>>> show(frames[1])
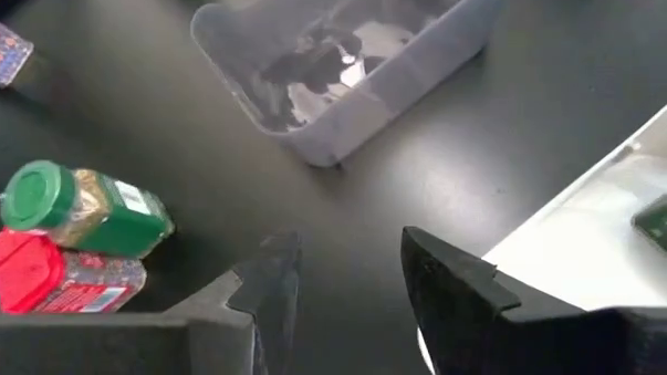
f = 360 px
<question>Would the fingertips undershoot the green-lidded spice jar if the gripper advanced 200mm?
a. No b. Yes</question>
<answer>a</answer>
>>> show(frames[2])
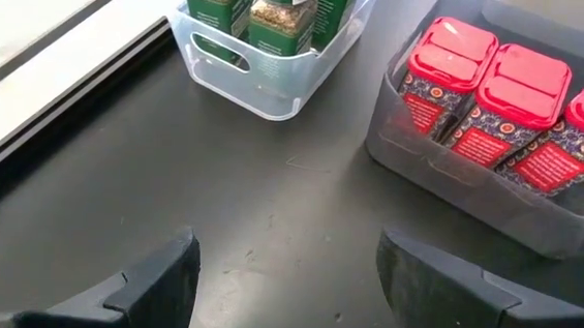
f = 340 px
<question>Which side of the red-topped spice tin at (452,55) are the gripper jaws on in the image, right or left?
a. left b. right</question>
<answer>a</answer>
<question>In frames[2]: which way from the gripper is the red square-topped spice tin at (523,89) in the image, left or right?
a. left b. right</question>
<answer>b</answer>
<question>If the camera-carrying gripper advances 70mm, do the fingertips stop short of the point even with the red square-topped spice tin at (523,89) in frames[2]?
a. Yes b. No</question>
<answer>a</answer>
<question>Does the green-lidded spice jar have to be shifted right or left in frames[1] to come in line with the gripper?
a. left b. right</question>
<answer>b</answer>
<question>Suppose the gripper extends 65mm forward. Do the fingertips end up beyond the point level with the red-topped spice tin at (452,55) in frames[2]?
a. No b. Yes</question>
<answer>a</answer>
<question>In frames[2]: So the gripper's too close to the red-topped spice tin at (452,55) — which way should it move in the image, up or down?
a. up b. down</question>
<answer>b</answer>
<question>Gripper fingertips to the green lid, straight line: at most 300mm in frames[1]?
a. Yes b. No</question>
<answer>a</answer>
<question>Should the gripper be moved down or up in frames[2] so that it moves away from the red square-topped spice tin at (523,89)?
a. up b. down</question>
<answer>b</answer>
